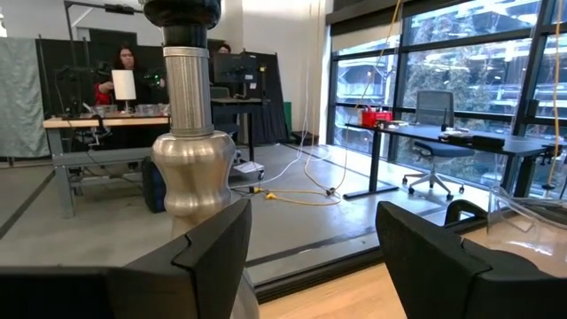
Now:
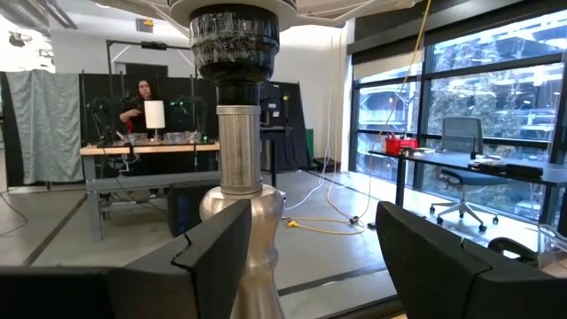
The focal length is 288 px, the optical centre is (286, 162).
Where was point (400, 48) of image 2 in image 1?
[378, 19]
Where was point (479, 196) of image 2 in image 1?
[450, 168]
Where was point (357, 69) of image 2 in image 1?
[336, 41]
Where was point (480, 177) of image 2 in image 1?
[449, 149]
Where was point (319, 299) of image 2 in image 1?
[295, 266]
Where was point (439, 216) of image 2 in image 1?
[411, 186]
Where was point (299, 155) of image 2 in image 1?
[278, 128]
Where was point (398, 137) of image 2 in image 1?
[374, 110]
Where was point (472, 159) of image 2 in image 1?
[443, 131]
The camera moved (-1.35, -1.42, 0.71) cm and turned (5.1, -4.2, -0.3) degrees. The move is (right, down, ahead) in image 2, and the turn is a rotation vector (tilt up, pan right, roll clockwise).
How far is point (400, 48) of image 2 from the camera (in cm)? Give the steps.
Same point in image 1: (378, 19)
Lens distortion: small
Without the rotation = (378, 19) rotated by (-5.1, 4.2, 0.3) degrees = (398, 47)
Disparity in x = 398 − 400 = -2 px, too small to triangulate
Estimated depth ≈ 423.8 cm
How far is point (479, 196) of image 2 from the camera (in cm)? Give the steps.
Same point in image 1: (450, 168)
Lens distortion: small
Without the rotation = (450, 168) rotated by (-5.1, 4.2, 0.3) degrees = (480, 196)
Disparity in x = 480 − 479 = 1 px, too small to triangulate
Estimated depth ≈ 332.3 cm
